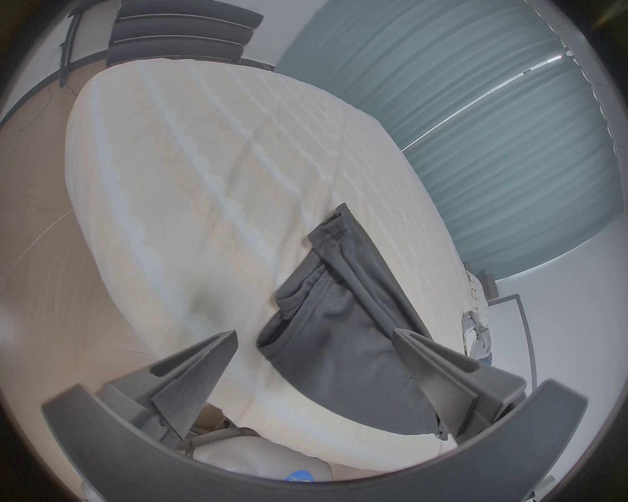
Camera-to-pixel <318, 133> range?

30.2 cm

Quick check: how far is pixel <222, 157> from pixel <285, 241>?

10.9 cm

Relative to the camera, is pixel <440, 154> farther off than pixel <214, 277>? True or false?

True

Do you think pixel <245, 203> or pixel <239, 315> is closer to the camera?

Pixel <239, 315>

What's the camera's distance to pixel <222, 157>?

14.8 cm

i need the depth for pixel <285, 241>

16.2 cm

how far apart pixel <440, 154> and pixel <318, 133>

144.8 cm

